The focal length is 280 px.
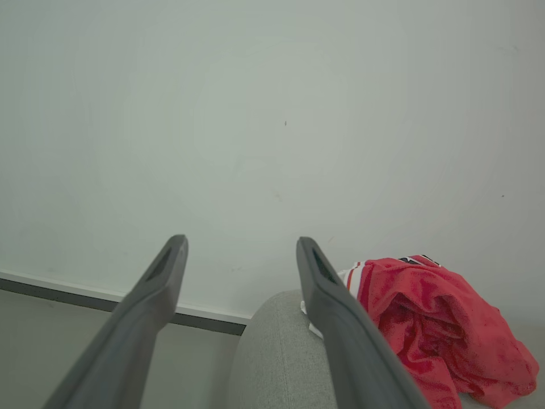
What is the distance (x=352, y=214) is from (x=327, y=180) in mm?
107

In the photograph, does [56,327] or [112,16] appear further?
[56,327]

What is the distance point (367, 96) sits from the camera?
0.62 m

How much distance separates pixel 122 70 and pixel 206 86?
0.590 ft

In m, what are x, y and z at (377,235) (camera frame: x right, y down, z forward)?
(0.261, 0.078, 0.718)

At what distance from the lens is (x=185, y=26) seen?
559mm

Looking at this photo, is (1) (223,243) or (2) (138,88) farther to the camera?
(1) (223,243)

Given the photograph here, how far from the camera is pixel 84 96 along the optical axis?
0.58 meters

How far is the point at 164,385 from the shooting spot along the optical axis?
0.57 m

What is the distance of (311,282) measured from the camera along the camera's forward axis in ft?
0.29

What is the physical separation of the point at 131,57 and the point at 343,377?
0.68 metres

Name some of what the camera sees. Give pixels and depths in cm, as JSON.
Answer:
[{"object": "seat", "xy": [273, 351], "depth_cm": 35.6}]

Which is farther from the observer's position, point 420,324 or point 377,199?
point 377,199

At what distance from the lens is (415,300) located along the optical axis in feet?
0.90

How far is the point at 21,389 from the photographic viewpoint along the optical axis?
47.1cm

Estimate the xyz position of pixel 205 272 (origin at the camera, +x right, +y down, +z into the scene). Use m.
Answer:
(-0.179, 0.180, 0.718)

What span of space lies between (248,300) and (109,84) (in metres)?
0.62

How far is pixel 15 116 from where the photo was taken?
1.885 feet
